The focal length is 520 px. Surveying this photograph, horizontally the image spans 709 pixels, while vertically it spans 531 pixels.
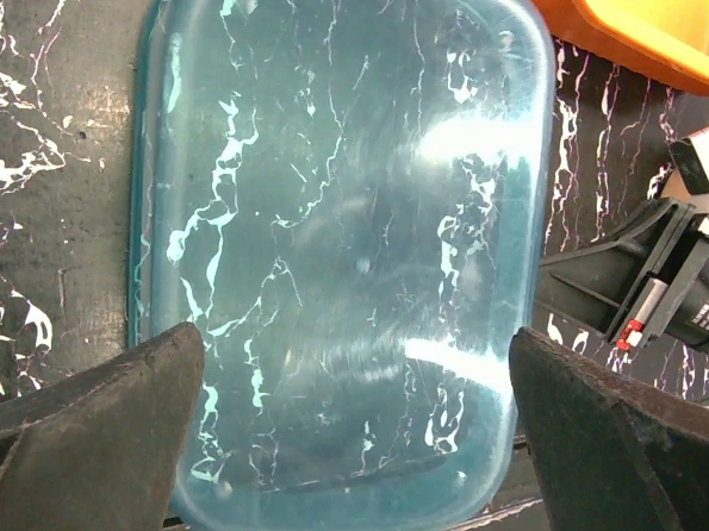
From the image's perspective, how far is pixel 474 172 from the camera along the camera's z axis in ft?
1.434

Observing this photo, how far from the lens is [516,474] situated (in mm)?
522

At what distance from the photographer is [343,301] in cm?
39.4

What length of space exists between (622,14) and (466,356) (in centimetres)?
29.1

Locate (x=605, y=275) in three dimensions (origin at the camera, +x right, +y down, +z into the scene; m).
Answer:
(0.166, 0.007, 0.336)

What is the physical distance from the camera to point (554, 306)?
1.155 feet

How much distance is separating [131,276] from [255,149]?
11.4cm

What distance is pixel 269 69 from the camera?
1.120 feet

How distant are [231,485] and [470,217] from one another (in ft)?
0.931

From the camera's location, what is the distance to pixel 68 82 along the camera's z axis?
28.9 cm

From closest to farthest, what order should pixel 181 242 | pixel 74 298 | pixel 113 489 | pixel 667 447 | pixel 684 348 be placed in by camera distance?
pixel 667 447
pixel 113 489
pixel 74 298
pixel 181 242
pixel 684 348

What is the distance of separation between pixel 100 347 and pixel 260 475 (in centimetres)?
15.1

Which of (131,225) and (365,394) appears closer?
(131,225)

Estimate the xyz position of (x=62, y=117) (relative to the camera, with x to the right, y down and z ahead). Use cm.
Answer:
(-16.4, -8.3, 29.0)

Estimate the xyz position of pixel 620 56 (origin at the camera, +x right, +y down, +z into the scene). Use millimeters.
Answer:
(245, -193, 468)

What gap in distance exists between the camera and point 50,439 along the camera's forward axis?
0.077 meters

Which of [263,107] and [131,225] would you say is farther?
[263,107]

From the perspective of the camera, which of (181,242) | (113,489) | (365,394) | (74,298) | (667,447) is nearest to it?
(667,447)

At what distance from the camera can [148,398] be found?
0.366 feet

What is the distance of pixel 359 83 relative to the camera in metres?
0.375

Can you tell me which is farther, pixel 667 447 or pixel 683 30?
pixel 683 30

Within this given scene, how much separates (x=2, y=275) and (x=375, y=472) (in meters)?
0.310

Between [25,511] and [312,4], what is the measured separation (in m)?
0.350
